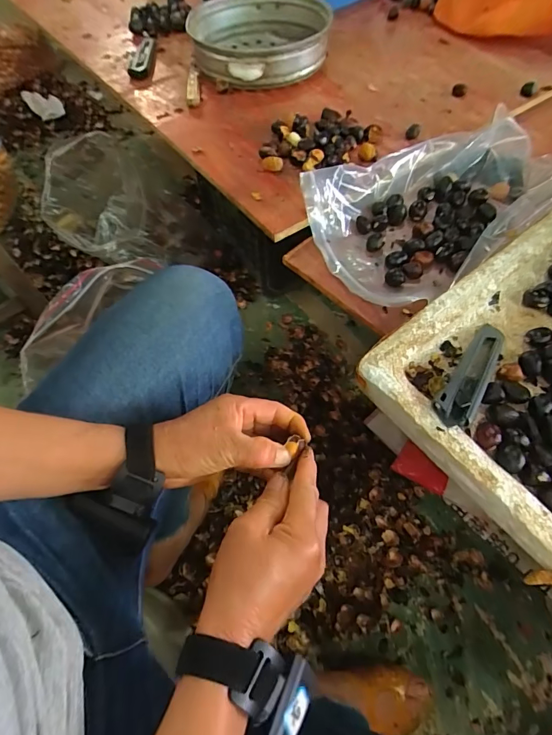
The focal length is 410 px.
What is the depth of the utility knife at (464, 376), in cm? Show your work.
Edges: (501, 332), (443, 425)
Real size across the view ≈ 10.5 cm
Size in pixels = sqrt((501 - 443)^2 + (425 - 332)^2) = 110 px
Depth = focal length * real size / size in pixels = 410 * 10.5 / 110 = 39.1 cm
